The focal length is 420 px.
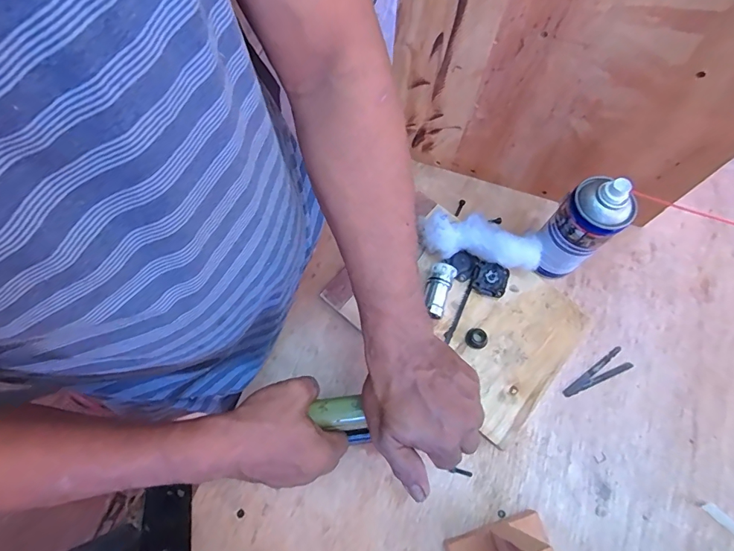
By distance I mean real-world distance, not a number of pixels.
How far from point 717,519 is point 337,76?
588mm

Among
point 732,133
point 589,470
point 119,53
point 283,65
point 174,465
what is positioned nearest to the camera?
point 119,53

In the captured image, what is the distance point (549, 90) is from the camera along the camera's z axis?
17.40 inches

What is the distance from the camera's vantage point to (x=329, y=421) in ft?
1.244

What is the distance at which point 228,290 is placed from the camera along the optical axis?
28.5 centimetres

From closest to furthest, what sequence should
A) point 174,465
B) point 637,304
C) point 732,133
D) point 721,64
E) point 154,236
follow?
point 154,236 → point 174,465 → point 721,64 → point 732,133 → point 637,304

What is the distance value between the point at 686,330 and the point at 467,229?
0.306 metres

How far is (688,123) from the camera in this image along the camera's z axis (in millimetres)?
418

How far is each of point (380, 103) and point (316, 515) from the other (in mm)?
414

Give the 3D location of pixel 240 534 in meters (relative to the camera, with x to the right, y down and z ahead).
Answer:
(-0.133, 0.272, 0.440)

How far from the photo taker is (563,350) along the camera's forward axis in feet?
1.679

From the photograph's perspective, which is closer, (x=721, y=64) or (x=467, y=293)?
(x=721, y=64)

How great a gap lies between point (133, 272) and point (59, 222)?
0.158 ft

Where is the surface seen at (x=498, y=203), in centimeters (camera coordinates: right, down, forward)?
(18.7, -10.2, 59.7)

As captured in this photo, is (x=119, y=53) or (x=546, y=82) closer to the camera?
(x=119, y=53)

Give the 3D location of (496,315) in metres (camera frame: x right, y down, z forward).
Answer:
(0.164, 0.050, 0.527)

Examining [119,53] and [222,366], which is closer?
[119,53]

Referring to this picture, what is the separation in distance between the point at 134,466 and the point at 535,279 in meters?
0.477

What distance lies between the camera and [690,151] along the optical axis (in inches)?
17.43

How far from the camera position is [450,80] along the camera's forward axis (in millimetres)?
472

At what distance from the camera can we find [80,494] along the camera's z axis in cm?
28.2

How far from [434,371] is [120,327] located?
230 millimetres

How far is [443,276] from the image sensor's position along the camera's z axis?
51.3 cm
